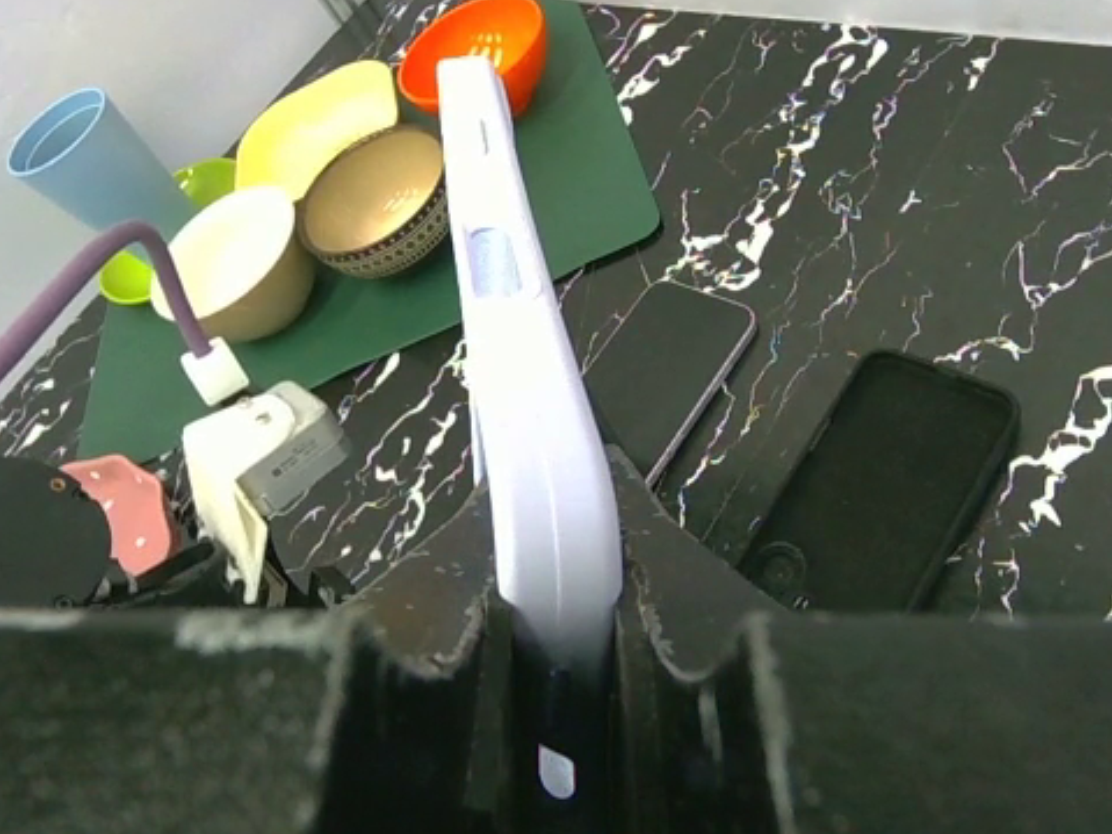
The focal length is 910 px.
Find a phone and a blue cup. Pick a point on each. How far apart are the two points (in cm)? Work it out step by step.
Phone: pixel (901, 463), depth ≈ 40.4 cm
Blue cup: pixel (77, 154), depth ≈ 63.2 cm
Difference across the image ≈ 52.7 cm
Depth difference = 63.2 - 40.4 = 22.8 cm
Distance = √(difference across the image² + depth difference²) = √(52.7² + 22.8²) = 57.4 cm
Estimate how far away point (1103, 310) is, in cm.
41.2
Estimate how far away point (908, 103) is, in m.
0.53
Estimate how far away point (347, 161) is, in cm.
61.8
